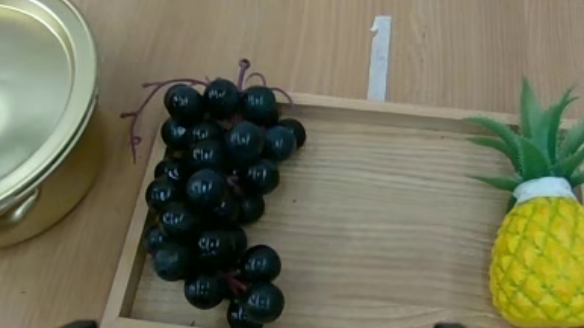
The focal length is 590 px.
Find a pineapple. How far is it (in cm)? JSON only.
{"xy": [549, 274], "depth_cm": 27.3}
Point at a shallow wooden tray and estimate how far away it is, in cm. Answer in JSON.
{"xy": [378, 221], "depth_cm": 34.7}
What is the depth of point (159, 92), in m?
0.401
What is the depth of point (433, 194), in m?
0.354
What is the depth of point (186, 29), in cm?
42.6
